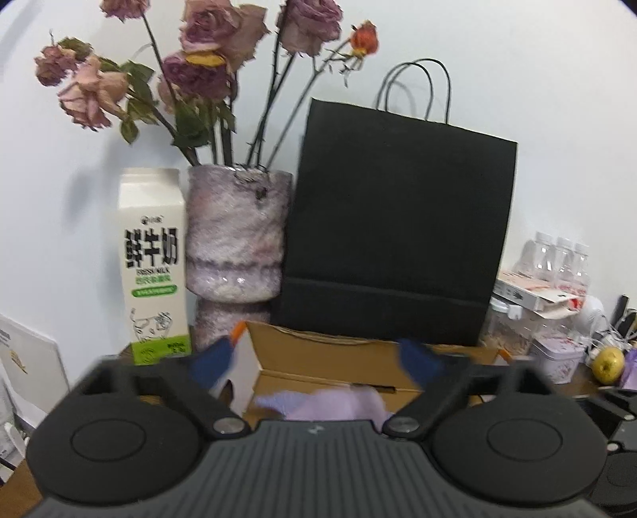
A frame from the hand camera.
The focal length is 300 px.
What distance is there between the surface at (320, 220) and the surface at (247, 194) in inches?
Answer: 3.2
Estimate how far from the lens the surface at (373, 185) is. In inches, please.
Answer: 11.9
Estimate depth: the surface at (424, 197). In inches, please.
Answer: 11.9
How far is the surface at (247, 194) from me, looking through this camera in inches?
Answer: 11.4
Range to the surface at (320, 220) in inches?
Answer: 12.3
